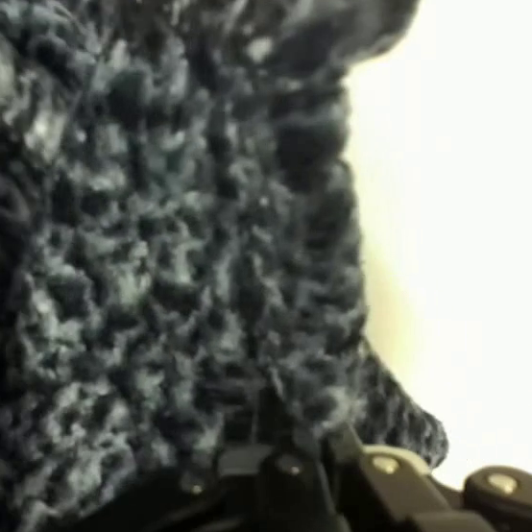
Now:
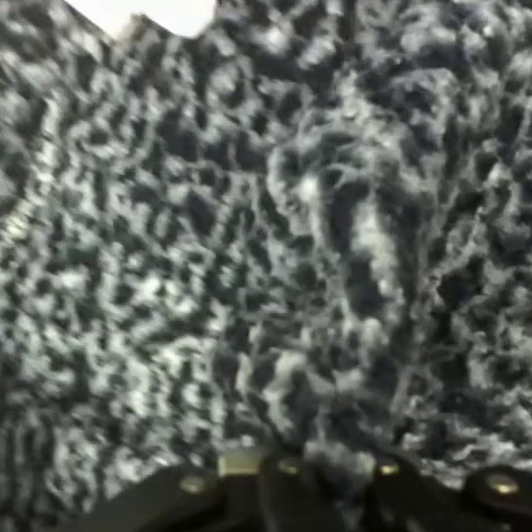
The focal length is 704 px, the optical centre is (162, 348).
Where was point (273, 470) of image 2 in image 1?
on the gripper
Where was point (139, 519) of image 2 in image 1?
on the gripper
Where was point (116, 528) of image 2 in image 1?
on the gripper
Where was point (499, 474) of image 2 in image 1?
on the gripper
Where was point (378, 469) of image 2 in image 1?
on the gripper
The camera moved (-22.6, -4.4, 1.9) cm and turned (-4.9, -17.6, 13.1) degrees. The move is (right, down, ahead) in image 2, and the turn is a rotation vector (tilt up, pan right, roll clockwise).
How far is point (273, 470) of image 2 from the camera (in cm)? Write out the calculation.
Same point in image 1: it moves with the camera, so can't triangulate
Estimated depth ≈ 12.3 cm
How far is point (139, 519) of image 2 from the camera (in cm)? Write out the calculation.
Same point in image 1: it moves with the camera, so can't triangulate
Estimated depth ≈ 10.8 cm
